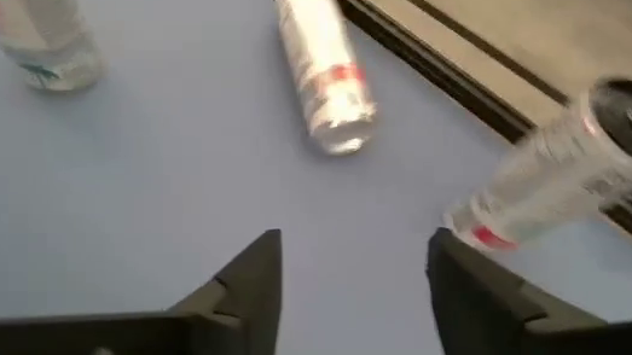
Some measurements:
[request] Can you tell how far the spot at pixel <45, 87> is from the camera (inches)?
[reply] 11.8
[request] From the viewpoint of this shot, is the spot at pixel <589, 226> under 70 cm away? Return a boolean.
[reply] true
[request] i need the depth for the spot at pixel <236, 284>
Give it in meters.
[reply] 0.072
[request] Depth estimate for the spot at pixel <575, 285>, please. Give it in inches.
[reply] 10.8
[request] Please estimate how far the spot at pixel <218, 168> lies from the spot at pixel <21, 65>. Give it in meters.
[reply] 0.156
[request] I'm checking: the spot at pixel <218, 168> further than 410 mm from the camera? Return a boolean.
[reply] false
